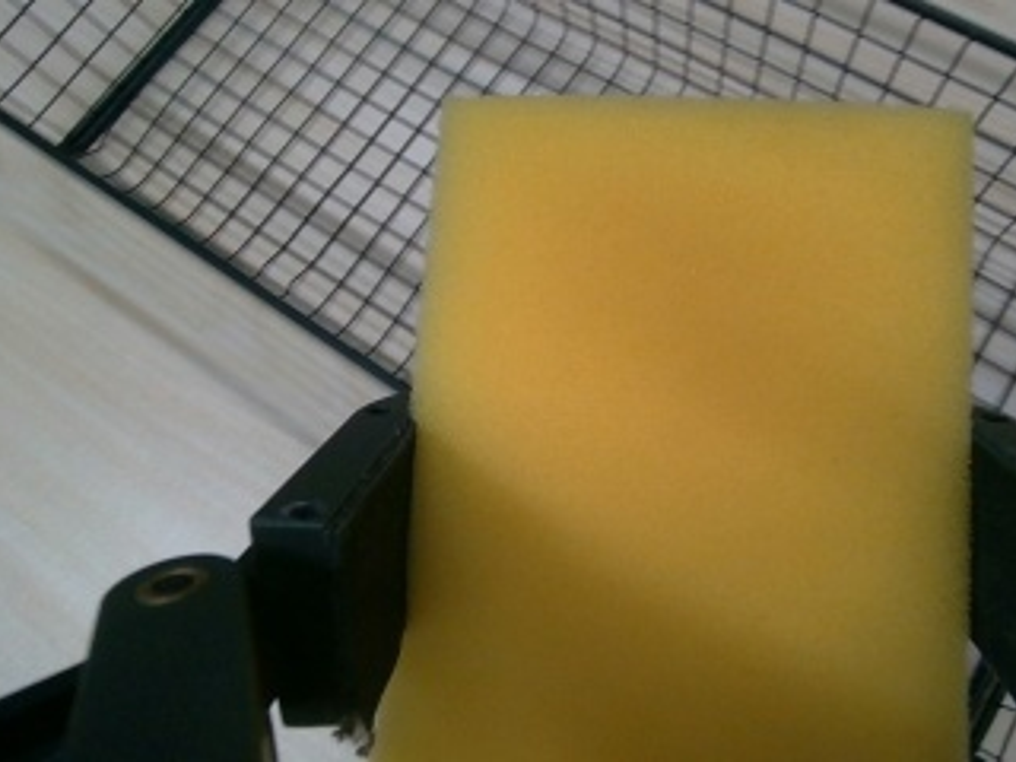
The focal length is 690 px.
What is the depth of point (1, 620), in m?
0.22
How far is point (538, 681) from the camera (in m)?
0.08
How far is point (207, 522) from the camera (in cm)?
22.3
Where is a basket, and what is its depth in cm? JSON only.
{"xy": [239, 112], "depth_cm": 26.1}
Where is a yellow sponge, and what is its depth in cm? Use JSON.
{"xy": [693, 401], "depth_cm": 8.1}
